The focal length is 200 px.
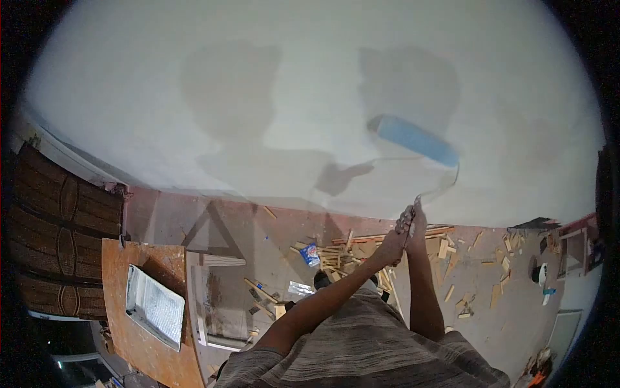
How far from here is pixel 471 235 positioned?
1415 millimetres

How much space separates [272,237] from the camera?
1.483 m

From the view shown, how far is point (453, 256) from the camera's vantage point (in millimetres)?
1359

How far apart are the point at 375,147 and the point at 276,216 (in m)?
1.097

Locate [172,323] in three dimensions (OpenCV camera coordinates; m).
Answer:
(-0.550, 0.518, 0.528)

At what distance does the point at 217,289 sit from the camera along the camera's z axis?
1.345m

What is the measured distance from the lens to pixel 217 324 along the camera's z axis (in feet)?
4.040

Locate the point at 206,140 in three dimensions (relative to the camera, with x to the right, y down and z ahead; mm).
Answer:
(-391, -210, 666)

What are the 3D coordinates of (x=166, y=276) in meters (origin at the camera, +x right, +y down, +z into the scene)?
(-0.588, 0.338, 0.611)

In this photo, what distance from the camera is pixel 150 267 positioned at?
63.3cm

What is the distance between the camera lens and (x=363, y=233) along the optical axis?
4.817 feet

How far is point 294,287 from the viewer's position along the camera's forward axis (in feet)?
4.462

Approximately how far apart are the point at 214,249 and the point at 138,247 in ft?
2.811

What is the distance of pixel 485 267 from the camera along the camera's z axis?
4.506 feet
